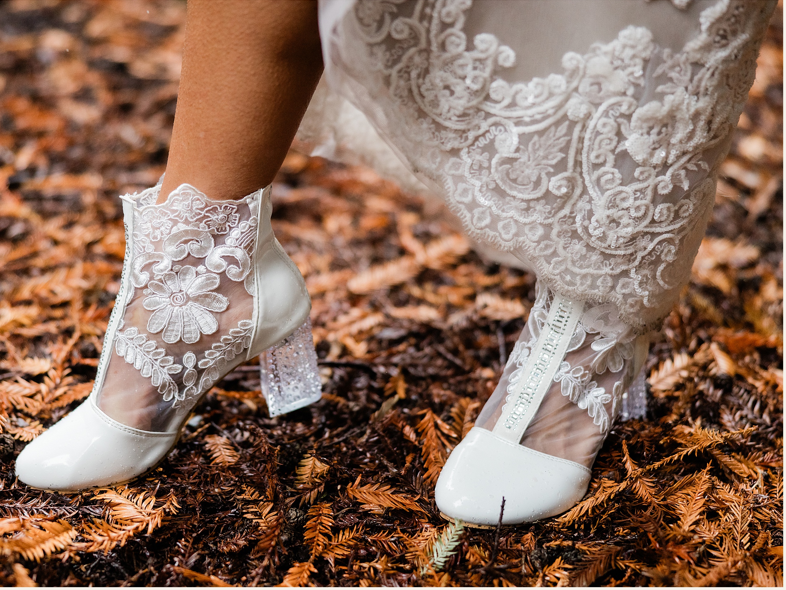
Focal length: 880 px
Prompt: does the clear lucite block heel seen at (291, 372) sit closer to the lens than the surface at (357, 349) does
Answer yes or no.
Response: Yes.

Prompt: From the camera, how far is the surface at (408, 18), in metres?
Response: ~0.471 metres.

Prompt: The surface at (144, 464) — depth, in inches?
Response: ~22.7 inches.

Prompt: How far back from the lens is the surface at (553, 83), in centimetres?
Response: ~48.0 centimetres.

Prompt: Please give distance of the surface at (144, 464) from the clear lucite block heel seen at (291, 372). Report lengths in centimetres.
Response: ~12.0 centimetres.

